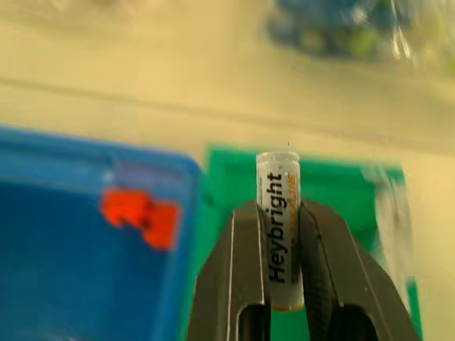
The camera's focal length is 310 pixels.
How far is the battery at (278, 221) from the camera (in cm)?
8.8
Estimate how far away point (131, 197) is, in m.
0.22
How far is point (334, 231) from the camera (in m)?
0.07
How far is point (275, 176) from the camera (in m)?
0.09
